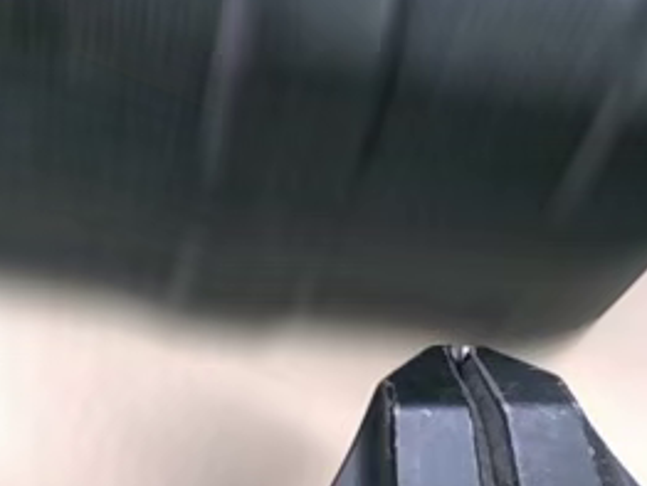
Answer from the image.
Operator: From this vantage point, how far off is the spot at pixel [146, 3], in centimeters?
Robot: Looks like 10.0 cm.
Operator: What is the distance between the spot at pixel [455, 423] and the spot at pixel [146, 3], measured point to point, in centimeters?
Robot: 5.4 cm
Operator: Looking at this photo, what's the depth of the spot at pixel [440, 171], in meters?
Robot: Roughly 0.113 m from the viewpoint.
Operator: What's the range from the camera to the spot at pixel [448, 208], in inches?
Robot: It's roughly 4.6 in from the lens.
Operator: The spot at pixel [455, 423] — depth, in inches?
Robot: Its depth is about 2.8 in.
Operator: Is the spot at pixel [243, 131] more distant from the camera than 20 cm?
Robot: no
